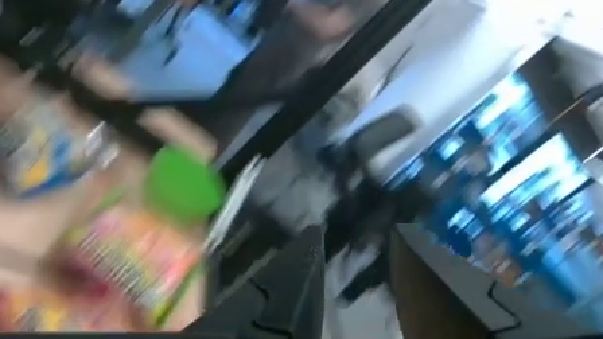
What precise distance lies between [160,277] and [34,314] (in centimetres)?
13.5

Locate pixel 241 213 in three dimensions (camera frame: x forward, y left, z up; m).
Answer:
(0.779, 0.105, -0.077)

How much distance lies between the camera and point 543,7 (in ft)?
9.630

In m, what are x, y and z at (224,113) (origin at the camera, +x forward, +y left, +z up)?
(0.694, 0.121, 0.088)

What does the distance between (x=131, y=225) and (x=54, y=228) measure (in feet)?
0.247

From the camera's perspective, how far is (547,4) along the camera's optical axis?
2.913 meters

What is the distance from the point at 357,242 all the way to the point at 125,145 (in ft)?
1.387

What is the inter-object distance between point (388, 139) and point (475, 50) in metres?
1.044

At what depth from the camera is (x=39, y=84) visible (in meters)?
0.614

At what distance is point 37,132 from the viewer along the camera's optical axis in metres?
0.472

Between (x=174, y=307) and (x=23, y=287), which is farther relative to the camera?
(x=174, y=307)

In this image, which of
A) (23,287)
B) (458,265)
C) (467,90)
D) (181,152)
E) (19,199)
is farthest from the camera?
(467,90)

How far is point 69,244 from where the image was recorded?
42.9cm

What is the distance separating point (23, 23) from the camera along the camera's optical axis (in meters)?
0.581

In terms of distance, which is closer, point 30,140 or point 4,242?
point 4,242

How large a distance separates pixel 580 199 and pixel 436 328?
12.709 ft

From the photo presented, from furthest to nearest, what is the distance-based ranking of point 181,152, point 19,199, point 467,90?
point 467,90
point 181,152
point 19,199

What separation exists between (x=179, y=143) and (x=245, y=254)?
233 mm

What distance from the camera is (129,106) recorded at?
0.660m

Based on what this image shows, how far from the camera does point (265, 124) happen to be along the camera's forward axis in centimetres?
68.8

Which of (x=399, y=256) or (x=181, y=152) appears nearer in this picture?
(x=399, y=256)

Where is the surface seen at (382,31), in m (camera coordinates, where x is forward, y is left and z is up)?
(0.618, -0.117, 0.197)

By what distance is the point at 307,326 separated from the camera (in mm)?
68
